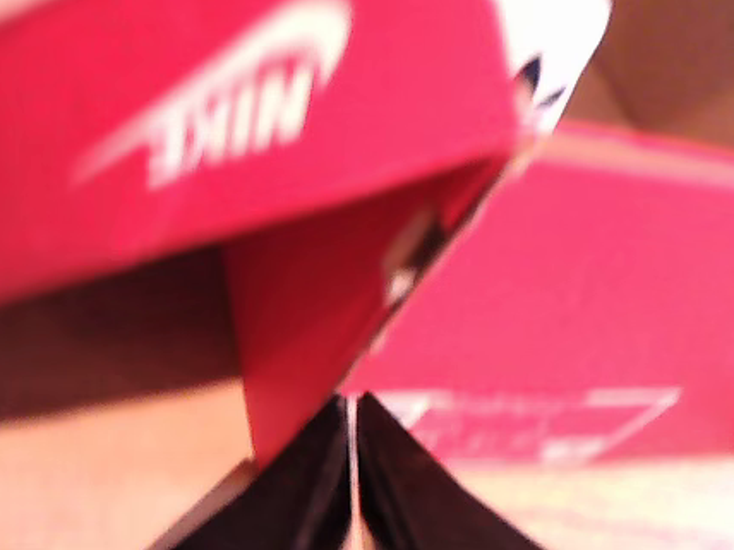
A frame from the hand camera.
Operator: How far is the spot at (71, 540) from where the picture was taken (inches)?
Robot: 6.4 in
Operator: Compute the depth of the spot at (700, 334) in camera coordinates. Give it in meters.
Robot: 0.169 m
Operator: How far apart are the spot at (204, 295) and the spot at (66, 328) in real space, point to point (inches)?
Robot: 1.5 in
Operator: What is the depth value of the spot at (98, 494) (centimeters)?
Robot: 17.0 cm
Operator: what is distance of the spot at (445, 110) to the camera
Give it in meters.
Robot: 0.088 m
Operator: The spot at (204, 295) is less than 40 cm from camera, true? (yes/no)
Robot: yes
